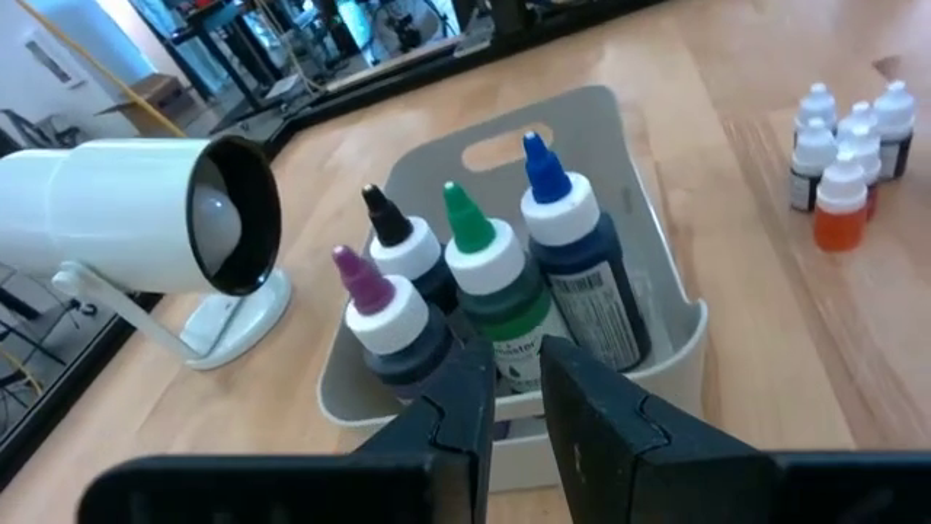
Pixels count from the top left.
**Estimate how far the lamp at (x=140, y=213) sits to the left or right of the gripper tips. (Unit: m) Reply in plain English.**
The horizontal offset in the image from the tool tip to the lamp at (x=140, y=213) is 0.203 meters left.

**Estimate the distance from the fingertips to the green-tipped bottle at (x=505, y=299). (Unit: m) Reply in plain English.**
Straight-line range from the fingertips to the green-tipped bottle at (x=505, y=299): 0.062 meters.

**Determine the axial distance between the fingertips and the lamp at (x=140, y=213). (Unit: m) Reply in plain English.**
To be level with the lamp at (x=140, y=213), the gripper must still advance 0.170 meters.

